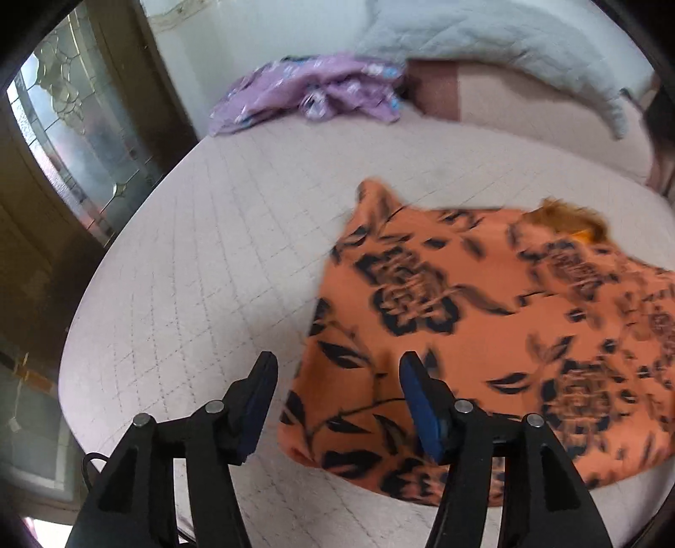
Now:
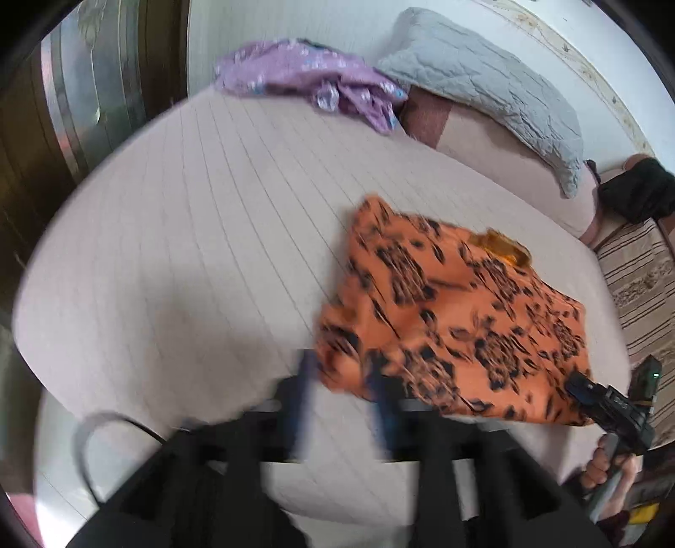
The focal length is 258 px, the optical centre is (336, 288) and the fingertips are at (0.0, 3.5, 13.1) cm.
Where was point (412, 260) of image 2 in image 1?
[425, 266]
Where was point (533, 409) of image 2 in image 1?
[627, 463]
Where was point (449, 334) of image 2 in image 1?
[492, 386]
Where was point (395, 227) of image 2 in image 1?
[401, 223]
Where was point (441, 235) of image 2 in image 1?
[476, 224]
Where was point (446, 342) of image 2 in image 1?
[487, 402]
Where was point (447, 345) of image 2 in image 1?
[488, 408]
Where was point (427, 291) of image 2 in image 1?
[450, 309]
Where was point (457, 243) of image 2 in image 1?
[502, 230]
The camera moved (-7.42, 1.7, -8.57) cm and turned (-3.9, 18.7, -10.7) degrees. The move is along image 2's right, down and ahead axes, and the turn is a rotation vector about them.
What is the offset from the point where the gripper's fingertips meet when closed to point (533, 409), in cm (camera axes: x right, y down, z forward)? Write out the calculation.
Same point in image 1: (627, 463)
Lens distortion: too large to triangulate
Depth by eye ≈ 20.2 cm
Right of the camera ≈ 22.1 cm
Down from the camera ≈ 13.5 cm
From the fingertips = (right, down, depth) - fingertips = (22.1, 13.5, 20.2) - (0.0, 3.5, 13.1) = (22.1, 10.0, 7.1) cm
Would the fingertips close on that exact spot? no
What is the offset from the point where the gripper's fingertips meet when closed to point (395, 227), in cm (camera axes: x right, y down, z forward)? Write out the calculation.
Same point in image 1: (401, 223)
Lens distortion: small
Corrected for the turn = (401, 223) rotated by (3.9, -18.7, 10.7) degrees = (329, 212)
Shift in x = 329 - 395 = -66 px
Pixels from centre = 329 - 336 = -7 px
Depth = (focal length * move right - pixels from centre * move ahead) / shift = (258 * (-7.42) - (-7) * (-8.57)) / (-66) = (-1914.36 - 59.99) / (-66) = -1974.35 / (-66) = 29.9 cm
Right of the camera ≈ 7.1 cm
Down from the camera ≈ -7.4 cm
From the fingertips = (right, down, depth) - fingertips = (7.1, -7.4, 29.9) - (0.0, 3.5, 13.1) = (7.1, -10.9, 16.8) cm
Would the fingertips close on that exact spot? no
